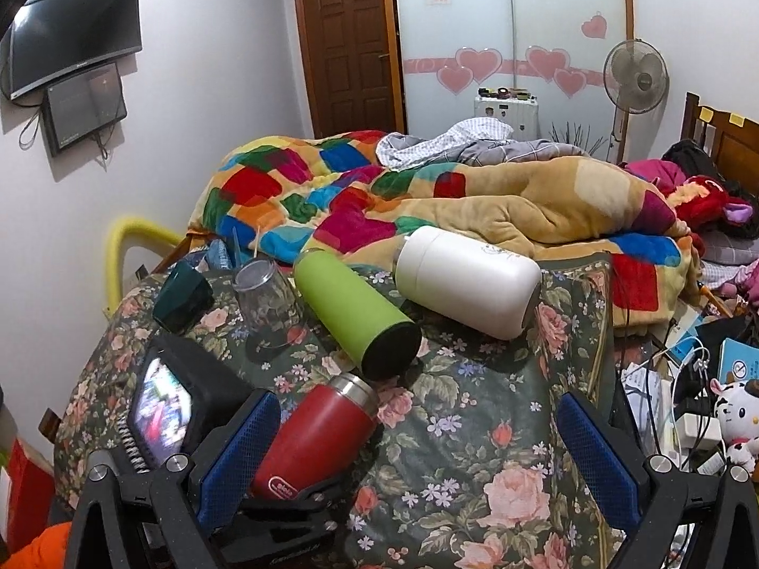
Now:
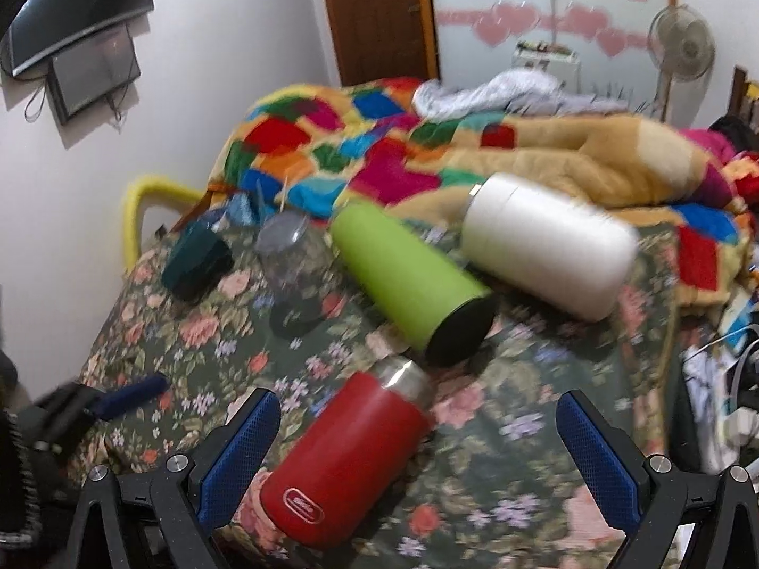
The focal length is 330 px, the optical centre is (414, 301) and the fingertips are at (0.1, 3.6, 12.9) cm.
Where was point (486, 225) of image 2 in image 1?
[413, 267]
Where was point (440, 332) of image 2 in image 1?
[370, 353]
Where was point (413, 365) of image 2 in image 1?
[359, 381]
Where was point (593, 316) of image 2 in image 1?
[505, 337]
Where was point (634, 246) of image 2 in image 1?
[539, 276]
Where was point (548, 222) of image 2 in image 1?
[461, 262]
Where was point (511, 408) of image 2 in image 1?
[436, 411]
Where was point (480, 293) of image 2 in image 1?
[397, 321]
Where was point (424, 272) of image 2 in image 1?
[363, 306]
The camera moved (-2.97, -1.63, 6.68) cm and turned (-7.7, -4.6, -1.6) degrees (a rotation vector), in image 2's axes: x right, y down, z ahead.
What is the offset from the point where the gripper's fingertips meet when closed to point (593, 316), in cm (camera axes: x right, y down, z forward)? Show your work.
Match in image 1: (505, 337)
Lens distortion: too large to triangulate
Depth ≈ 22.6 cm
Right of the camera ≈ 13.7 cm
Down from the camera ≈ 1.2 cm
From the fingertips = (right, down, depth) - fingertips = (13.7, 1.2, 22.6) - (0.1, 3.6, 12.9) = (13.6, -2.4, 9.7) cm
Is that point where the fingertips would close? no
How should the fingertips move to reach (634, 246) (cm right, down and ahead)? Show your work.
Match in image 1: (539, 276)
Lens distortion: too large to triangulate
Depth ≈ 19.7 cm
Right of the camera ≈ 15.8 cm
Down from the camera ≈ -4.0 cm
From the fingertips = (right, down, depth) - fingertips = (15.8, -4.0, 19.7) - (0.1, 3.6, 12.9) = (15.7, -7.6, 6.8) cm
Is that point where the fingertips would close? no
